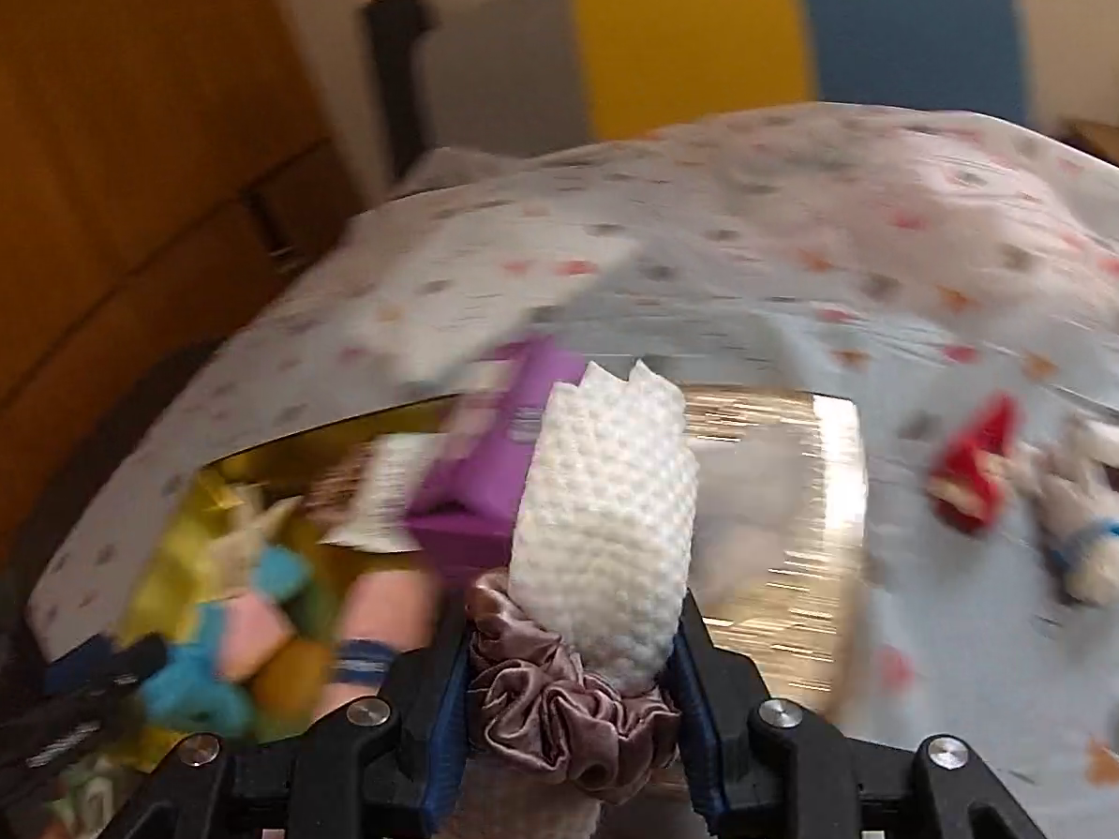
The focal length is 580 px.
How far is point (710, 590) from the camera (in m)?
0.186
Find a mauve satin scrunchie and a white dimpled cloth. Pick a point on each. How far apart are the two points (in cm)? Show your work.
Mauve satin scrunchie: pixel (540, 710), depth ≈ 8.8 cm
White dimpled cloth: pixel (603, 536), depth ≈ 10.0 cm
Gap in the image plane ≈ 2.9 cm
Depth gap = 10.0 - 8.8 = 1.2 cm
Distance = √(gap in the image plane² + depth gap²) = √(2.9² + 1.2²) = 3.1 cm
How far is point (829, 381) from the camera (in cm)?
37.7
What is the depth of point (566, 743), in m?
0.085
